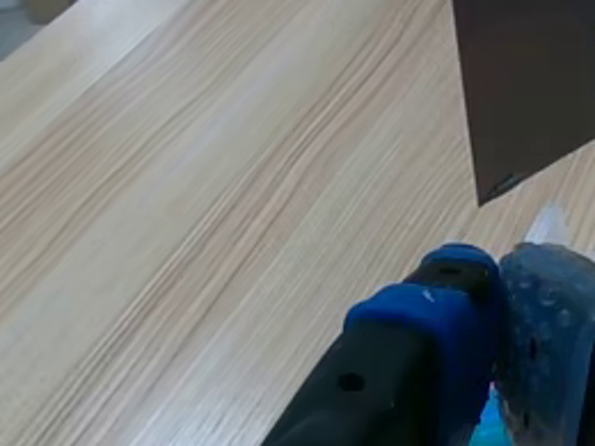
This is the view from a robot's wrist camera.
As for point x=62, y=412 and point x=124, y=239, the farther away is point x=124, y=239.
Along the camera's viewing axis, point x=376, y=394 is 9 cm out.
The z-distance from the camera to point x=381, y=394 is 9 cm.
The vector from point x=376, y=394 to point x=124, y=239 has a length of 36 cm.
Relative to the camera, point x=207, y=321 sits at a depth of 39 cm.
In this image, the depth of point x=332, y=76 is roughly 52 cm.
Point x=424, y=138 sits 46 cm from the camera.
